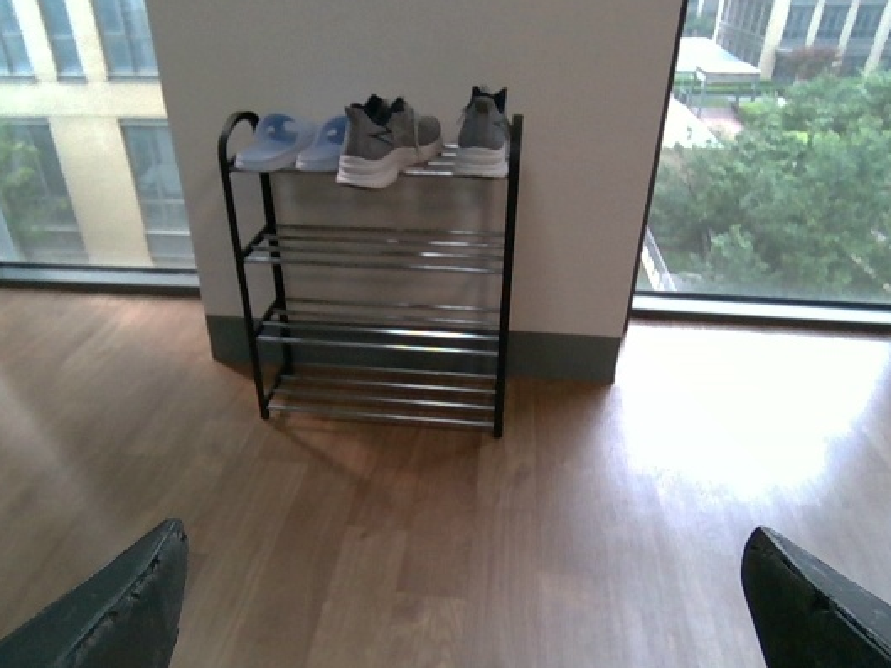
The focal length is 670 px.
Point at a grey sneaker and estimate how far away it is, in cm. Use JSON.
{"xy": [484, 132], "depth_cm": 110.0}
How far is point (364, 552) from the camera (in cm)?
108.1
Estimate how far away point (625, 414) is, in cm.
138.8
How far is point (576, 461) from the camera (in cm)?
126.4
